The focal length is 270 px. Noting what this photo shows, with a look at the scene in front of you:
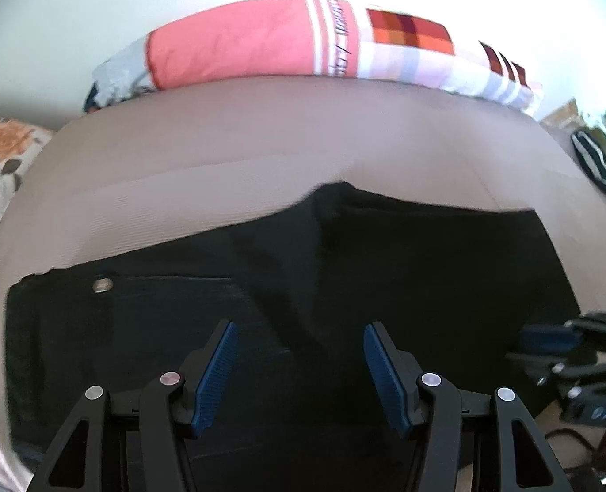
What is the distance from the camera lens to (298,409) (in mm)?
138

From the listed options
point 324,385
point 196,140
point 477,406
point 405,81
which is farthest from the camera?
point 405,81

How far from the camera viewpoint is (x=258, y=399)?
0.141 metres

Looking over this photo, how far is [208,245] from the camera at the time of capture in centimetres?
19.1

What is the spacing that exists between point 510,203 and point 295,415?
0.331 m

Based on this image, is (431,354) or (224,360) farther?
(431,354)

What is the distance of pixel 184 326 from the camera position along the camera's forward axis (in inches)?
6.01

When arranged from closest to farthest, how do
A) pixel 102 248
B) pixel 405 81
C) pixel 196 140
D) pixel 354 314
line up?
1. pixel 354 314
2. pixel 102 248
3. pixel 196 140
4. pixel 405 81

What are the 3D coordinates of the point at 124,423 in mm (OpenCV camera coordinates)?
(-54, 53, 56)

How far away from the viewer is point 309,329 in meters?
0.169

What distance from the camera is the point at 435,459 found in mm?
43

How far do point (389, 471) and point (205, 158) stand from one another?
1.056 ft

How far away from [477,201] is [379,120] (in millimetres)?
171

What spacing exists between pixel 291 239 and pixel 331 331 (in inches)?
2.95

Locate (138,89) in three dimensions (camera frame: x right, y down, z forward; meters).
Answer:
(-0.305, -0.296, 0.379)

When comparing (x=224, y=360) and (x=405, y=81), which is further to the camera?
(x=405, y=81)

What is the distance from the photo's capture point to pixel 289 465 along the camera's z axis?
0.118 m

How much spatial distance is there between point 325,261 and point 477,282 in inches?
5.14

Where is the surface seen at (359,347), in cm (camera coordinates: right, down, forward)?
(3.6, 6.4, 16.1)

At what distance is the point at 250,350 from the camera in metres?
0.155

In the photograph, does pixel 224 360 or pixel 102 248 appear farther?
pixel 102 248

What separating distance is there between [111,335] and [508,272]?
0.325m

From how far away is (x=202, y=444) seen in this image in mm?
122
